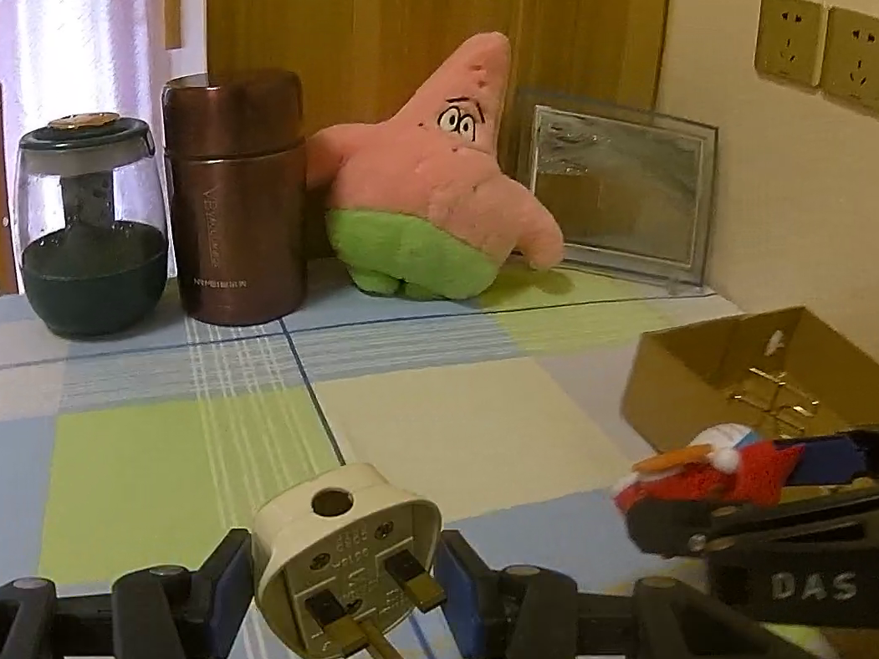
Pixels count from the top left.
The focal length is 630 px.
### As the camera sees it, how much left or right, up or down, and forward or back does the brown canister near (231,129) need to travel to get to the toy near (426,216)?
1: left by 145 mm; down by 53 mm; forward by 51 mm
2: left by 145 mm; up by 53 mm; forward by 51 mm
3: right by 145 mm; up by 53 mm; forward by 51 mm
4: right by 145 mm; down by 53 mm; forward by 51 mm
4

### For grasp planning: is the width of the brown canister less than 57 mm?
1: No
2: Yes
1

